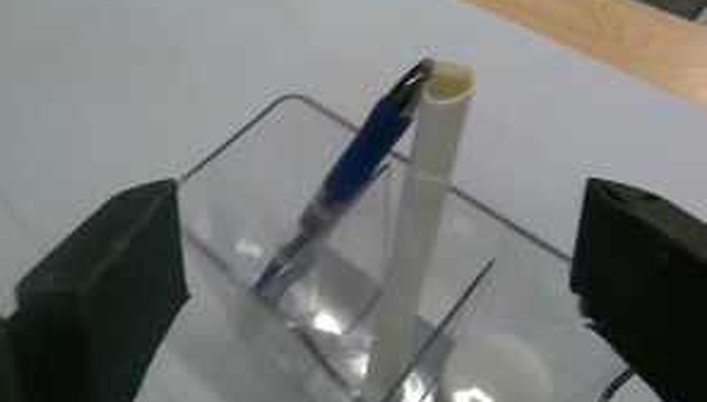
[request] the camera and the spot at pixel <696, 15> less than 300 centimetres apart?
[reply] yes
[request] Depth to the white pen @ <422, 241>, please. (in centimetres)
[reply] approx. 15.6 centimetres
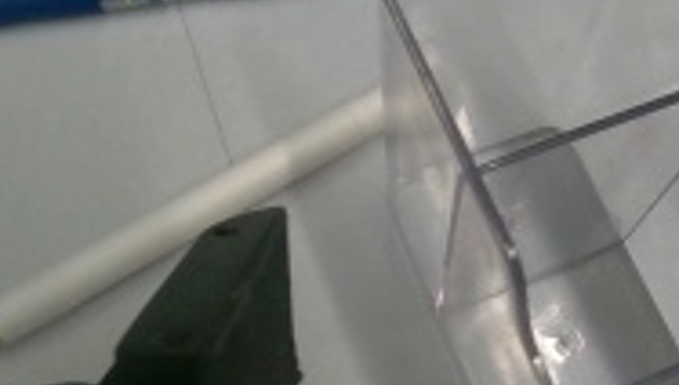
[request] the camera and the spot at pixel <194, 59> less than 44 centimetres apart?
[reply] yes
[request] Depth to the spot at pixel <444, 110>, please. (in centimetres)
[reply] approx. 12.6 centimetres
